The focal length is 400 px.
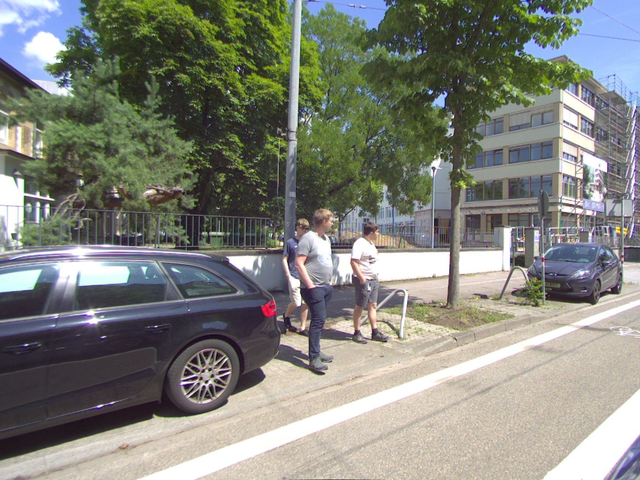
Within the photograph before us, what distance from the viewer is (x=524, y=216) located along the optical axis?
50388mm

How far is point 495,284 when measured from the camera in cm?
1188

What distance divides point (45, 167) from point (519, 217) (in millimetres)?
47643

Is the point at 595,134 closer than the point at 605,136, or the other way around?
the point at 595,134

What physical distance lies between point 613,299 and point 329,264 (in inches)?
367

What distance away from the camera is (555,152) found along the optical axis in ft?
142

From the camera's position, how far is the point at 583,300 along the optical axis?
9632 millimetres

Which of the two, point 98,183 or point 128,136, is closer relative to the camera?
point 98,183

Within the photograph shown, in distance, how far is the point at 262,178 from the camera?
1933 cm

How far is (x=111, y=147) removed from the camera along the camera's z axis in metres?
11.3

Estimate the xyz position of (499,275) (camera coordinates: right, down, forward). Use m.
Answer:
(6.68, 1.27, 14.49)

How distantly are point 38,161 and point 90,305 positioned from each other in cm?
783

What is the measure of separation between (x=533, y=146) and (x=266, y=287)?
163 feet

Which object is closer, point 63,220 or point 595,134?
point 63,220

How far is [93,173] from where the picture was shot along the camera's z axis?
1133cm

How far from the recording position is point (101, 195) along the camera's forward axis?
1204cm

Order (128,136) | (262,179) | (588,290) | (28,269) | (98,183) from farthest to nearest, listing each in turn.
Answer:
(262,179)
(128,136)
(98,183)
(588,290)
(28,269)

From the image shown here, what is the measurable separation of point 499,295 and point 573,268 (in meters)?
1.86

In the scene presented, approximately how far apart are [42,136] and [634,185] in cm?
6540

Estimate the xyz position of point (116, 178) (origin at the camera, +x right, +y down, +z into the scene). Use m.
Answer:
(-5.00, -1.47, 10.01)

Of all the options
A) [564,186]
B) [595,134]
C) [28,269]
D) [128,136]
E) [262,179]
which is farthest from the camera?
[595,134]

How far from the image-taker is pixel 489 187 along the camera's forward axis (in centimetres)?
5568

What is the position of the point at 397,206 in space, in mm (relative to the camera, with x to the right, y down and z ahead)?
(5413, -2263, 27193)
